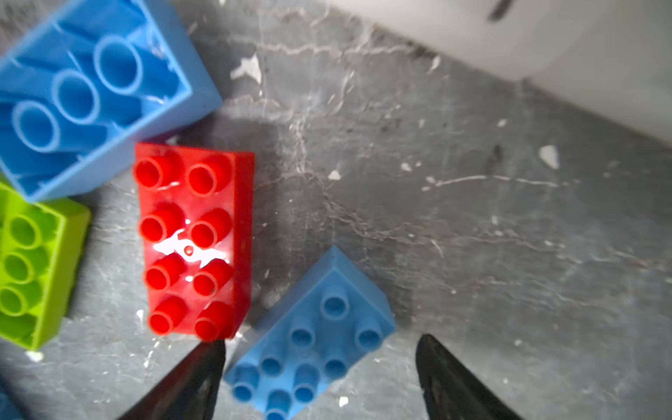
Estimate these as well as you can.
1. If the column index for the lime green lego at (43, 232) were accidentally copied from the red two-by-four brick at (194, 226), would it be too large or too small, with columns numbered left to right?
Too large.
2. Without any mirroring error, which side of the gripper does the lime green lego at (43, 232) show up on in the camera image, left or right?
Left.
